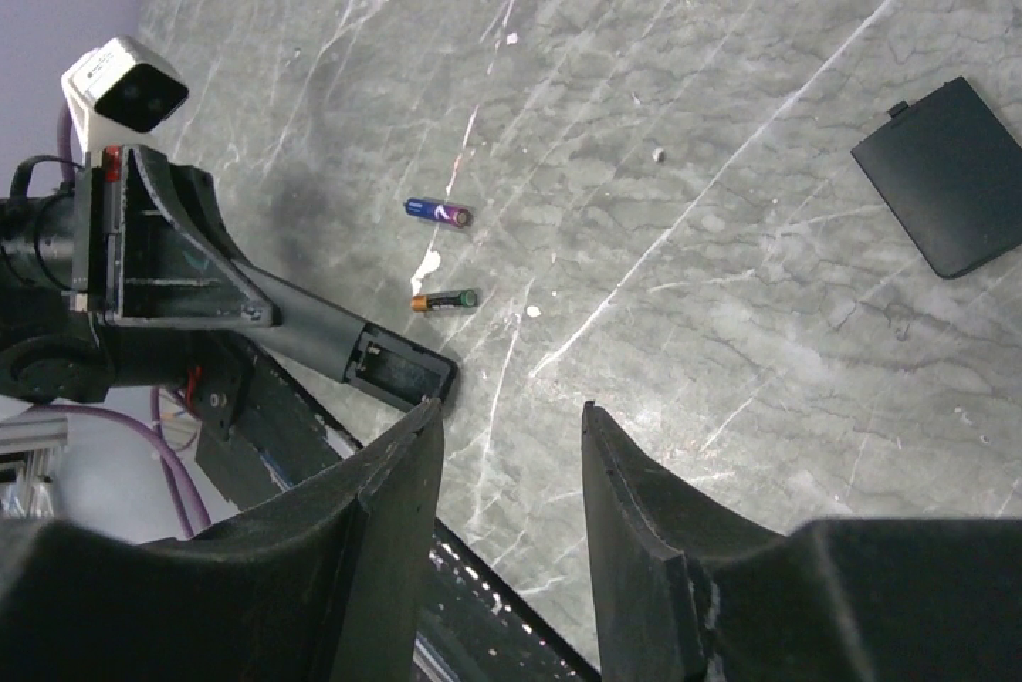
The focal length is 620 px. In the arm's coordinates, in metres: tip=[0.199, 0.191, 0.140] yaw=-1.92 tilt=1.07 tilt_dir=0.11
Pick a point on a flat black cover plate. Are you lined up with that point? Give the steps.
Flat black cover plate: pixel (960, 176)
Going straight down, the gripper lands at: (721, 392)
Error right in the picture ≈ 0.082 m
Error up in the picture ≈ 0.072 m
Picture right, in the arm's axes = (cos(yaw), sin(yaw)) = (cos(-1.92), sin(-1.92)) = (-0.342, -0.940)
Picture up, in the arm's axes = (-sin(yaw), cos(yaw)) = (0.940, -0.342)
Move = error right × picture right + error up × picture up = 0.082 × (-0.342, -0.940) + 0.072 × (0.940, -0.342) = (0.040, -0.102) m
New position = tip + move = (0.199, 0.191) + (0.040, -0.102) = (0.239, 0.089) m
Length of the move = √(0.040² + (-0.102)²) = 0.110 m
Lined up (within 0.02 m)? 0.110 ≥ 0.02, so no
